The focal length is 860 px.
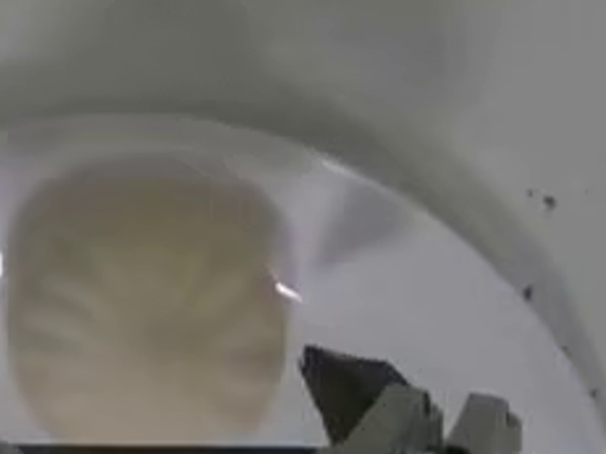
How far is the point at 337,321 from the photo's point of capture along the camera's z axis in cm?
27.4

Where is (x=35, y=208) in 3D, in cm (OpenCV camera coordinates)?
(-7.7, -0.5, 24.0)

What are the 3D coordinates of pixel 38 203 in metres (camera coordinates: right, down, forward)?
(-0.076, -0.006, 0.240)

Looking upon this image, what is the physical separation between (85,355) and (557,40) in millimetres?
180

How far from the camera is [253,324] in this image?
10.47 inches

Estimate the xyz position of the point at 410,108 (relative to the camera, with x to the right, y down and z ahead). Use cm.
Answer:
(3.2, -3.7, 28.3)

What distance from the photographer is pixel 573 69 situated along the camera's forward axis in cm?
29.9

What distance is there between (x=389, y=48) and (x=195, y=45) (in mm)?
62

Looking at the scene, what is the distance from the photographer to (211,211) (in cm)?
25.8

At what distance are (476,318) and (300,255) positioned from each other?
0.059m

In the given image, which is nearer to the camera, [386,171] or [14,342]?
[14,342]

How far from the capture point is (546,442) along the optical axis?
298mm

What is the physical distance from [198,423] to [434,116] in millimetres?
121

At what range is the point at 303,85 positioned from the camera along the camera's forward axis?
0.272 meters

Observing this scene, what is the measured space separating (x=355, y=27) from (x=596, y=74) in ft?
0.267

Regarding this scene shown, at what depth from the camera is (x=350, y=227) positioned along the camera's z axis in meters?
0.271

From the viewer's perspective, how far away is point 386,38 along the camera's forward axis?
11.01 inches

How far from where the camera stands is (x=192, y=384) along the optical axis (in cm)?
26.3

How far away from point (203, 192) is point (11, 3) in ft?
0.266
